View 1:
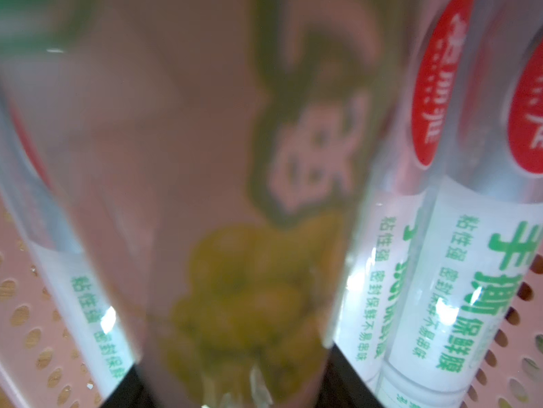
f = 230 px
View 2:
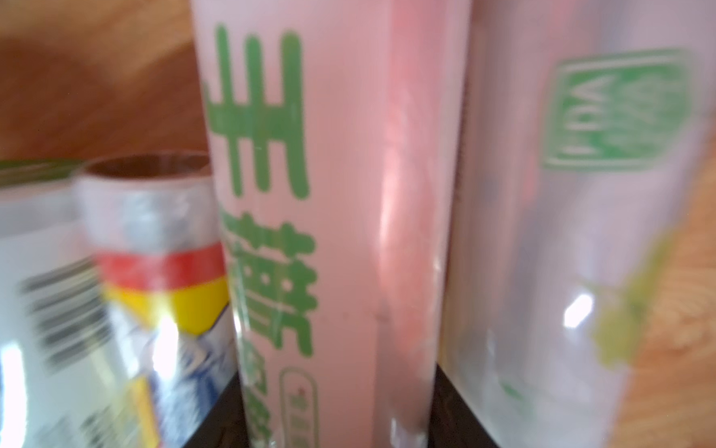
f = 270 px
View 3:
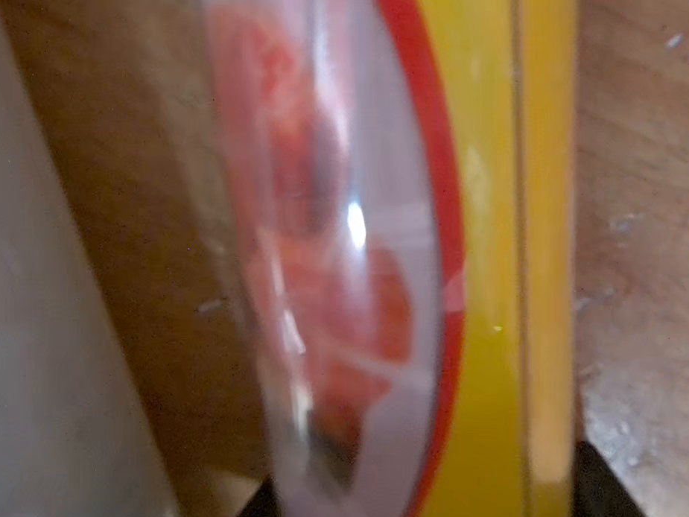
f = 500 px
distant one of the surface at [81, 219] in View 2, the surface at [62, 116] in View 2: the surface at [62, 116] in View 2
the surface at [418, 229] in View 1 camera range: 10.9 centimeters
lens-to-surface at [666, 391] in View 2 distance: 14.2 centimeters
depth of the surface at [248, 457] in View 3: 10.5 centimeters
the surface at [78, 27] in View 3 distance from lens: 8.0 centimeters
